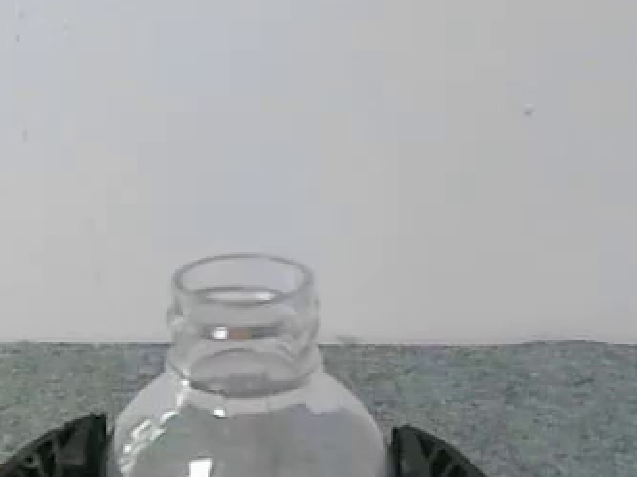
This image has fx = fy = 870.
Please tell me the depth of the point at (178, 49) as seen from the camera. 45.4 cm
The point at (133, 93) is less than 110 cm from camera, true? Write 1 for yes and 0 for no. 1
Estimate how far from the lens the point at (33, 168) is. 48.4 cm
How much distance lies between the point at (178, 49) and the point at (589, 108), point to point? 21.2 cm
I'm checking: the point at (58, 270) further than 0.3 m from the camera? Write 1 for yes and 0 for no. 1
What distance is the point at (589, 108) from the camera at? 45.2 cm
